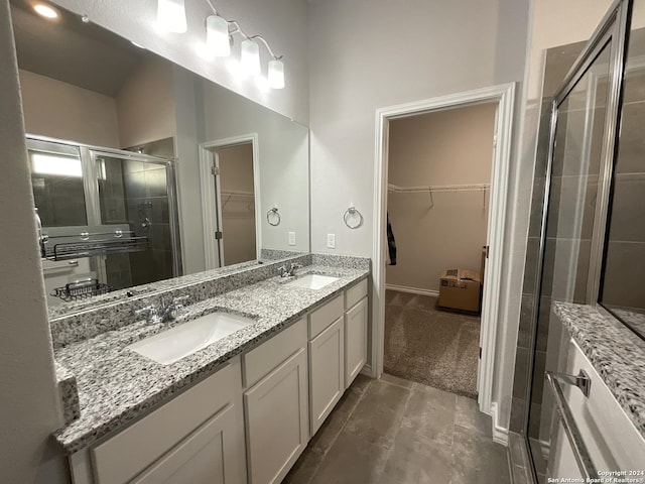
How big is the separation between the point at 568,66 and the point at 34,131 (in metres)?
2.31

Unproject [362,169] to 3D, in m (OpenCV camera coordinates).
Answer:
(0.30, -0.55, 2.08)

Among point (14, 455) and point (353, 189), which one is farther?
point (353, 189)

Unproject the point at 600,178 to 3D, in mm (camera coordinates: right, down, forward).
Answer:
(1010, -229, 998)

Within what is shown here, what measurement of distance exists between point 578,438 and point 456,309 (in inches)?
115

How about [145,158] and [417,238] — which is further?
[417,238]

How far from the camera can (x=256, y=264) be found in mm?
1978

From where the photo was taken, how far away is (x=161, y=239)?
4.53 ft

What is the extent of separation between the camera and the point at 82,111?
42.4 inches

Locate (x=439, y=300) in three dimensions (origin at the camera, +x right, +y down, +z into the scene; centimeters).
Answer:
(152, 76, 354)

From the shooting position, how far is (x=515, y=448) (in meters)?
1.55

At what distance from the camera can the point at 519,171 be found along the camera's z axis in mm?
1537

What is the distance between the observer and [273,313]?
1292 millimetres

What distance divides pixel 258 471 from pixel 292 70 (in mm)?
2428

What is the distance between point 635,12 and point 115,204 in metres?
2.05

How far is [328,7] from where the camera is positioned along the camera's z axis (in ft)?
6.86

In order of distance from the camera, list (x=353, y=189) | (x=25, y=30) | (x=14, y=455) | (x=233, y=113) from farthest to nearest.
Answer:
(x=353, y=189) > (x=233, y=113) > (x=25, y=30) > (x=14, y=455)

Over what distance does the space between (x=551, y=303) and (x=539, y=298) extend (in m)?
0.10

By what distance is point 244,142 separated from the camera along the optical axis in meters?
1.86

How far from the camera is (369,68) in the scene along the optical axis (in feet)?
6.54

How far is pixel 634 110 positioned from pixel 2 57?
6.02ft

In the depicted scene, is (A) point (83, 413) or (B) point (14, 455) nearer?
(B) point (14, 455)

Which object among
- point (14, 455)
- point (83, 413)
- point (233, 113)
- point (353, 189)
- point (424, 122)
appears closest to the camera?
point (14, 455)
